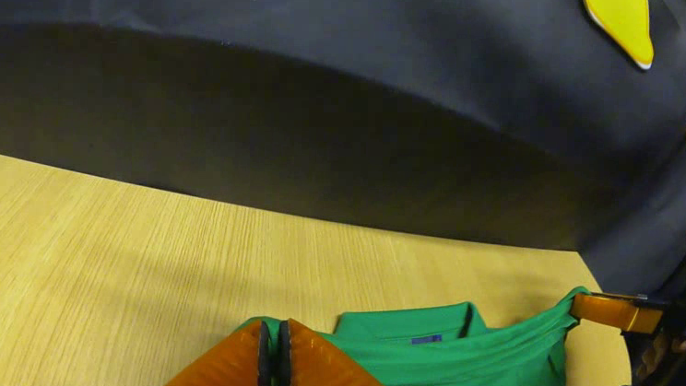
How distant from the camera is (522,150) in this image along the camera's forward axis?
0.308m

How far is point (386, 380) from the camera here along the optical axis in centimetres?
18.9

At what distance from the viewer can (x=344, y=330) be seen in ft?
0.738

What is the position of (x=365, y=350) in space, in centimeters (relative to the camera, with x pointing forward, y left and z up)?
(20.4, -2.4, -14.1)

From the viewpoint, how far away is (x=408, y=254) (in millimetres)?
360

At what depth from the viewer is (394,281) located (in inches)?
12.32

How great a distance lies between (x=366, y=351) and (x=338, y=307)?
2.48 inches

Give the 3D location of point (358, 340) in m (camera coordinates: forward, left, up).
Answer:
(0.212, -0.017, -0.135)

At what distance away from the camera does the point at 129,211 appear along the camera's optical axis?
243mm

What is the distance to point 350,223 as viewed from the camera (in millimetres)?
357

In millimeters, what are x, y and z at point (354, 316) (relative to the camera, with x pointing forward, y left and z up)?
(238, -14, -122)

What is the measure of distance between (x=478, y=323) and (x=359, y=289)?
0.139 meters

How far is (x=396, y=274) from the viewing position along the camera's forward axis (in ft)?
1.060

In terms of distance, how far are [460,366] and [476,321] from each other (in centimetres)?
6.1

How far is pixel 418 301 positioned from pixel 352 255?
9.6cm

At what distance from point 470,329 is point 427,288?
0.269 ft

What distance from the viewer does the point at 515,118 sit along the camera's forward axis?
0.278 meters

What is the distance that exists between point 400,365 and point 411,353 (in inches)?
0.58
